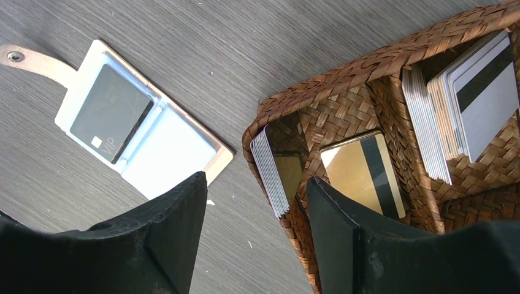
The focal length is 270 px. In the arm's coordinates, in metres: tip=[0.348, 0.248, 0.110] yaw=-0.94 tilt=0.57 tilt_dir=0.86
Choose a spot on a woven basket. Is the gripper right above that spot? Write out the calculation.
Woven basket: pixel (347, 102)
Going straight down, the gripper lands at: (258, 171)
Gap right in the picture ≈ 0.061 m
Gap up in the picture ≈ 0.030 m
Picture right, in the arm's axes = (cos(yaw), sin(yaw)) = (cos(-0.94), sin(-0.94)) = (0.590, -0.808)
Picture up, in the arm's axes = (-sin(yaw), cos(yaw)) = (0.808, 0.590)
Move = gap right * picture right + gap up * picture up = 0.061 * (0.590, -0.808) + 0.030 * (0.808, 0.590) = (0.060, -0.032) m
Target = tip + move = (0.348, 0.248) + (0.060, -0.032) = (0.408, 0.216) m
Length of the move = sqrt(0.060^2 + (-0.032)^2) = 0.068 m
Lined up (within 0.02 m)? 0.068 >= 0.02, so no
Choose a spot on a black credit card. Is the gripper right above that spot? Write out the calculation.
Black credit card: pixel (116, 107)
Going straight down, the gripper lands at: (258, 171)
Gap right in the picture ≈ -0.145 m
Gap up in the picture ≈ 0.020 m
Picture right, in the arm's axes = (cos(yaw), sin(yaw)) = (cos(-0.94), sin(-0.94)) = (0.590, -0.808)
Picture up, in the arm's axes = (-sin(yaw), cos(yaw)) = (0.808, 0.590)
Move = gap right * picture right + gap up * picture up = -0.145 * (0.590, -0.808) + 0.020 * (0.808, 0.590) = (-0.069, 0.129) m
Target = tip + move = (0.348, 0.248) + (-0.069, 0.129) = (0.279, 0.377) m
Length of the move = sqrt((-0.069)^2 + 0.129^2) = 0.146 m
Lined up (within 0.02 m)? 0.146 >= 0.02, so no
